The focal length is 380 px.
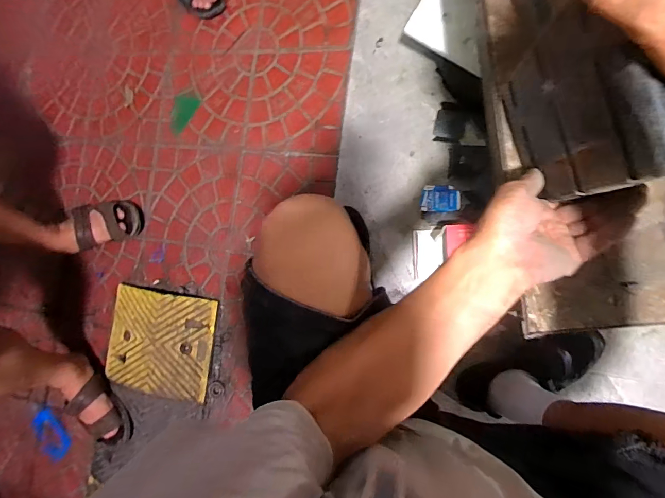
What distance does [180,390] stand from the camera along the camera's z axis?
94.6cm

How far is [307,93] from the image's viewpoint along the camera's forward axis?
2.968 ft

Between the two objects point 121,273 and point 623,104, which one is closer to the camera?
point 623,104

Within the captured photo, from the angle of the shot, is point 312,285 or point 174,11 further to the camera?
point 174,11

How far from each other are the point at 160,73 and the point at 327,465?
3.486 ft

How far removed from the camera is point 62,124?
1.082 m

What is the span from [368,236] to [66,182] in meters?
0.877

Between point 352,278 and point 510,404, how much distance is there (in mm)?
495

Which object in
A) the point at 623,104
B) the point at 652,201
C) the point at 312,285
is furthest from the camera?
the point at 652,201

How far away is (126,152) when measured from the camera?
3.440 ft

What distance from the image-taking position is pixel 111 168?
1041 mm

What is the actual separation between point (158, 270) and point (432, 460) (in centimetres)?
83.5

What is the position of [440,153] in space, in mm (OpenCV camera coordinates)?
(236, -209, 831)

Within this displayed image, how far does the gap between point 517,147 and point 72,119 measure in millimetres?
1175

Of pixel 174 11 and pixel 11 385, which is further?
pixel 174 11

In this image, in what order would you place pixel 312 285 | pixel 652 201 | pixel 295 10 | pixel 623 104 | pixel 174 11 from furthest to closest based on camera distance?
1. pixel 174 11
2. pixel 295 10
3. pixel 652 201
4. pixel 312 285
5. pixel 623 104

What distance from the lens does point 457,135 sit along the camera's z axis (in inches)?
32.15

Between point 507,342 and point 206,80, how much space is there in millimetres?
960

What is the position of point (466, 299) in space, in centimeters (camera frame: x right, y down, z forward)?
(12.2, 4.6, 34.9)

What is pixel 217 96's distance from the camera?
0.977 meters

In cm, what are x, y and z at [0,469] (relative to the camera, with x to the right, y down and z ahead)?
(-96.3, 64.0, 110.8)

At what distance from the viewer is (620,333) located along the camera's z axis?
75.7cm

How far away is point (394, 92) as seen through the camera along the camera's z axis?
2.813 ft
